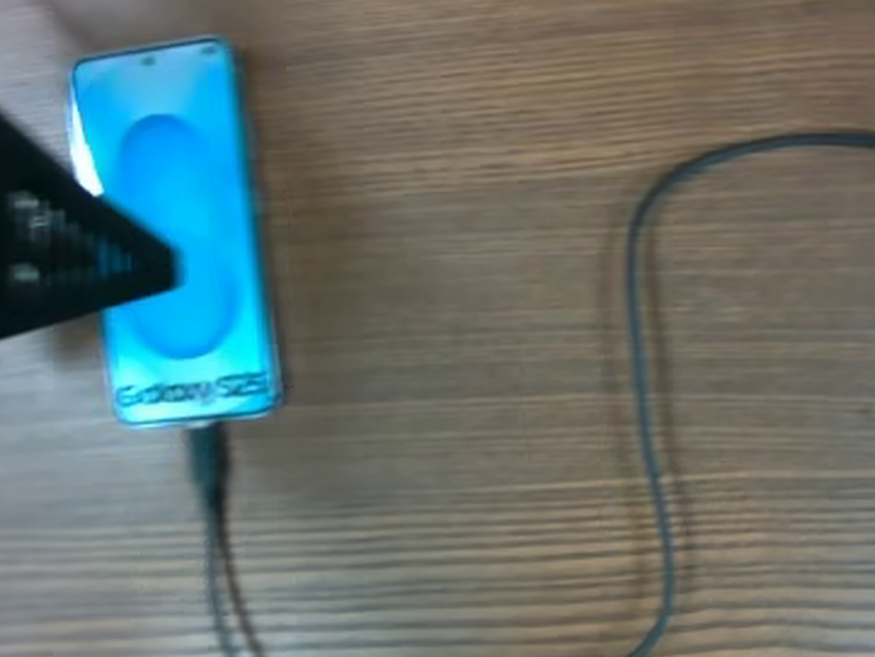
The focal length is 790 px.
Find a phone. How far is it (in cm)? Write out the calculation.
Pixel: (156, 103)
Endpoints: (144, 49), (201, 420)
Apparent size = √((201 - 144)² + (420 - 49)²) = 375 px
Actual size ≈ 14.5 cm
Depth = focal length × actual size / apparent size = 790 × 14.5 / 375 = 30.5 cm
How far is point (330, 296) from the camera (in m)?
0.314
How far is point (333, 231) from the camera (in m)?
0.311
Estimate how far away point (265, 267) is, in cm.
31.5
